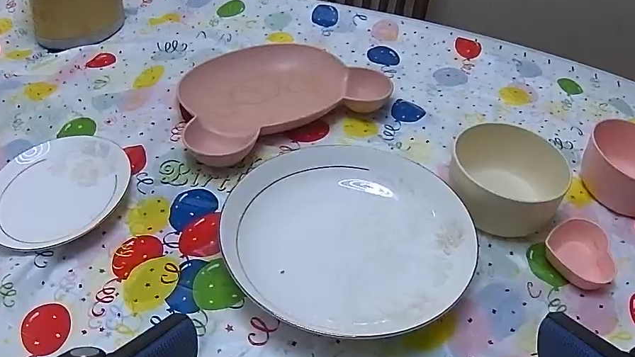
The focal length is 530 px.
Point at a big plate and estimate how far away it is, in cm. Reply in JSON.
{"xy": [350, 240], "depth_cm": 43.7}
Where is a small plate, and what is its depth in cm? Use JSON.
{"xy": [56, 192], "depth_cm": 42.9}
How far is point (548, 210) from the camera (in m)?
0.43
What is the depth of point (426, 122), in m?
0.58
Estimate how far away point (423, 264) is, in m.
0.42
